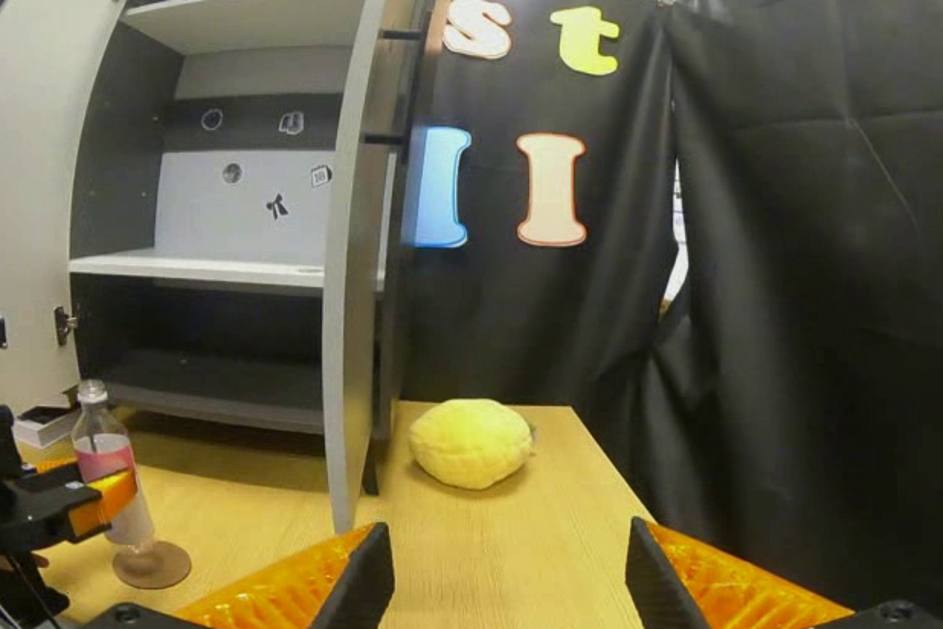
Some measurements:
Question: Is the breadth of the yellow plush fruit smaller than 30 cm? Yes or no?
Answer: Yes

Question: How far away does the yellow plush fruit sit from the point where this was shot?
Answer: Approx. 67.4 cm

